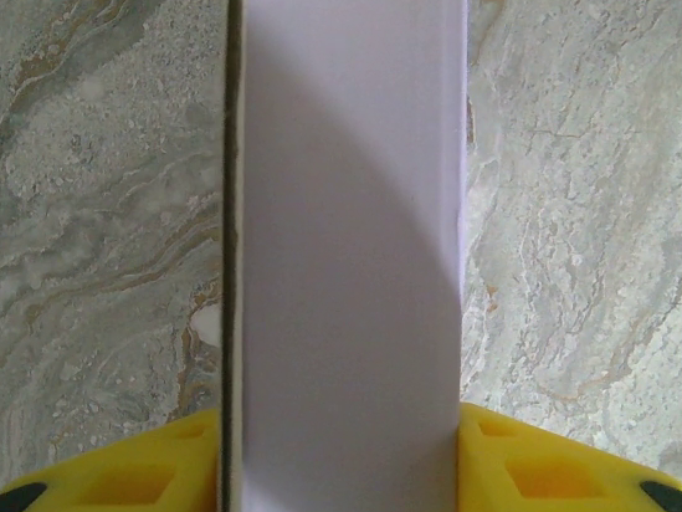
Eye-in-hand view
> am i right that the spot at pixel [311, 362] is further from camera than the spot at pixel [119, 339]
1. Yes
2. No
2.
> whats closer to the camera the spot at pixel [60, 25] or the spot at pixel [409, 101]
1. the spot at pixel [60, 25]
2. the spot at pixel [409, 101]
2.
